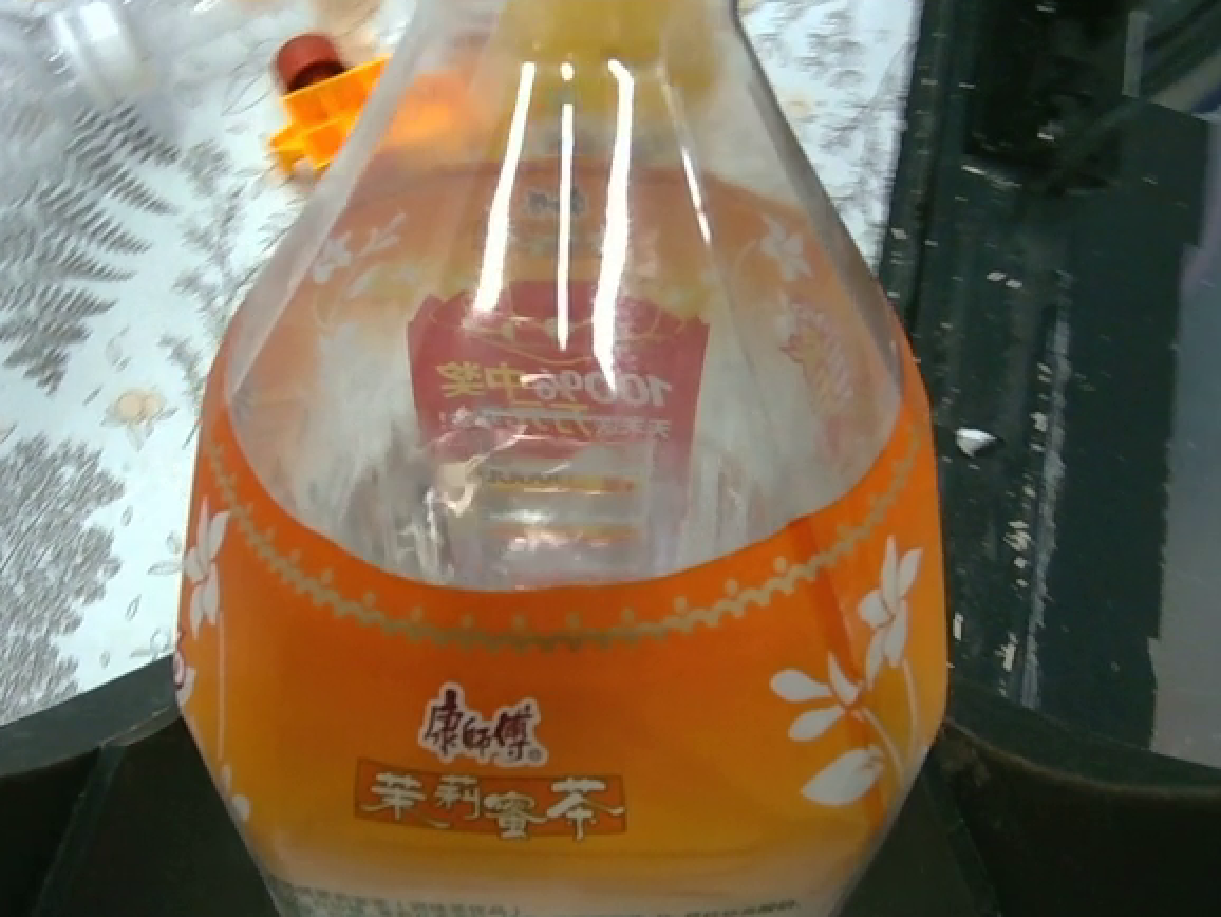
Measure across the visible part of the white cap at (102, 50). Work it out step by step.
Actual size ≈ 2.4 cm
Opposite edges: (73, 68), (133, 33)
Size in the image = √((133 - 73)² + (68 - 33)²) = 69 px
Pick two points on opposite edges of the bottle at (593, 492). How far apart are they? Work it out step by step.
Actual size ≈ 6.6 cm
Opposite edges: (195, 492), (934, 492)
Size in the image = 934 - 195 = 739 px
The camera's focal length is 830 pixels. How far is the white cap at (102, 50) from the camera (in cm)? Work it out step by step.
Depth = focal length × actual size / size in the image = 830 × 2.4 / 69 = 28.9 cm
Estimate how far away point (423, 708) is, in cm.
6.1
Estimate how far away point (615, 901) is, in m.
0.067
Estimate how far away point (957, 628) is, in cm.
32.8
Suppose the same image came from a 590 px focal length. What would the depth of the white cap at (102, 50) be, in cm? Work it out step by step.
Depth = focal length × actual size / size in the image = 590 × 2.4 / 69 = 20.5 cm
